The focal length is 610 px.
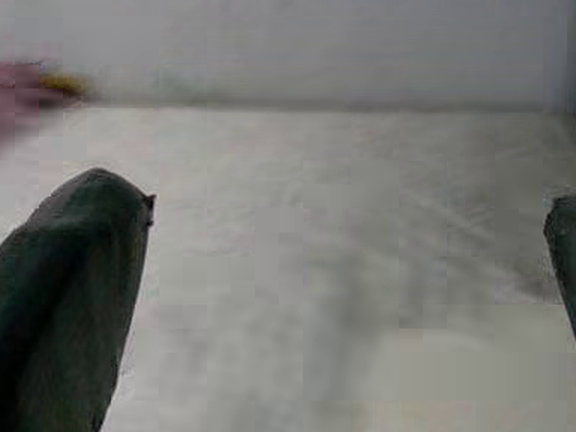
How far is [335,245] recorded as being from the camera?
2.655 feet

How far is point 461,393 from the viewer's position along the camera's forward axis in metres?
0.405

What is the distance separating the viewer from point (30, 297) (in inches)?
2.58

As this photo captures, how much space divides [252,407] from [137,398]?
0.374 feet

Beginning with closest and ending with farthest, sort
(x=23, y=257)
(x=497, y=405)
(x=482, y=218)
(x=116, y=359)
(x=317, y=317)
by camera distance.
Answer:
1. (x=23, y=257)
2. (x=116, y=359)
3. (x=497, y=405)
4. (x=317, y=317)
5. (x=482, y=218)

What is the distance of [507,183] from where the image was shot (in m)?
0.901

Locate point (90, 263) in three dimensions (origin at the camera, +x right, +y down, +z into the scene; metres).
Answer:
(-0.024, 0.006, 0.076)

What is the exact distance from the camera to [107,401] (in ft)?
0.291

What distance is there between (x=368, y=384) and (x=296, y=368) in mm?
163

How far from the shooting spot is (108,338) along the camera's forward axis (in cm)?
8.6

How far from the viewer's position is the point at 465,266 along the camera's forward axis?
748 mm

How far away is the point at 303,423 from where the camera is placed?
56.6 cm

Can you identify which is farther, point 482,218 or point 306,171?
point 306,171

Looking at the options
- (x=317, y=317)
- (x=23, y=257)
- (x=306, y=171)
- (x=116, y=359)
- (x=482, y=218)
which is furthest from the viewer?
(x=306, y=171)

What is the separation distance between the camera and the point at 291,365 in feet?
2.068

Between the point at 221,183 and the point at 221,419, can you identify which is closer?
the point at 221,419

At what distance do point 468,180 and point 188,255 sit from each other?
0.429 meters

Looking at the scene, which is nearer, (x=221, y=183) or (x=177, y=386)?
(x=177, y=386)

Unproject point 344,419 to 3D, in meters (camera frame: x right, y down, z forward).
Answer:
(0.051, 0.183, 0.568)

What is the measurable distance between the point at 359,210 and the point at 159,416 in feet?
1.353

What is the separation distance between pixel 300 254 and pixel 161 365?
236 mm

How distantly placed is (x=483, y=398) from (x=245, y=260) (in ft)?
1.456

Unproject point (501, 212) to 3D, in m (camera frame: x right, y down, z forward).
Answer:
(0.294, -0.005, 0.841)
